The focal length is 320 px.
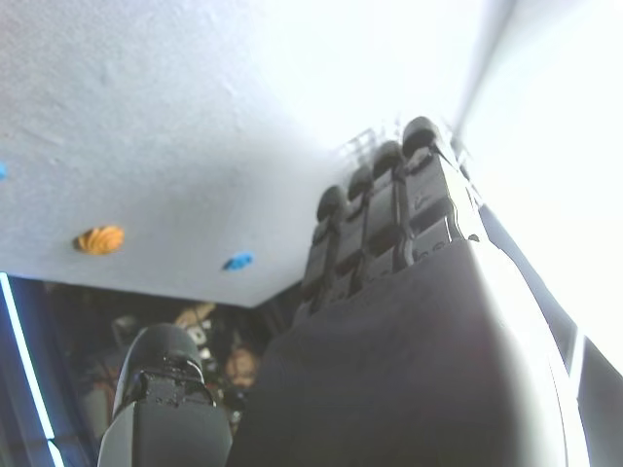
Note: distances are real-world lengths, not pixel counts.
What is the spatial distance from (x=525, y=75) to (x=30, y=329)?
0.834 metres

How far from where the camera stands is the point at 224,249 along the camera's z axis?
20.47 inches

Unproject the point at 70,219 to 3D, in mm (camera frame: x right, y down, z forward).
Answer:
(-239, -26, 288)

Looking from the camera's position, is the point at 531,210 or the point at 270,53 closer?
the point at 270,53

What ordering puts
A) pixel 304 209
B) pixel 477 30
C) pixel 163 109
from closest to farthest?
pixel 163 109 → pixel 477 30 → pixel 304 209

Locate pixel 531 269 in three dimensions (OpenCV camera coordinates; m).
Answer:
(0.434, 0.047, 0.700)

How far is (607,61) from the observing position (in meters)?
0.331

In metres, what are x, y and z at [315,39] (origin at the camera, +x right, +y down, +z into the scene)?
(-0.015, -0.177, 0.270)

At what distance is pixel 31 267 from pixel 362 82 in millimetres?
388

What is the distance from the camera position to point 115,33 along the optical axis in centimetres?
18.4

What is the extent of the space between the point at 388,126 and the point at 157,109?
1.047 ft

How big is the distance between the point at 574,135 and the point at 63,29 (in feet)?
1.753

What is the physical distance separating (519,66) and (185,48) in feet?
1.366

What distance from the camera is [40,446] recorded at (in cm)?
42.4

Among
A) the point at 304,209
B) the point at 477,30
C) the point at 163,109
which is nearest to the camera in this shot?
the point at 163,109

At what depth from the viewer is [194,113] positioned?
266mm

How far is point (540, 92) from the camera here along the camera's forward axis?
0.423 meters

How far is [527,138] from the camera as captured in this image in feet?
1.609

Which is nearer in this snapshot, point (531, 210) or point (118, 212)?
point (118, 212)

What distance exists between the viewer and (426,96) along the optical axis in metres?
0.453

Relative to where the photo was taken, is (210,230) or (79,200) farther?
(210,230)

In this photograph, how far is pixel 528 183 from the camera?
0.549 m

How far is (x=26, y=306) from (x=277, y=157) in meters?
0.511
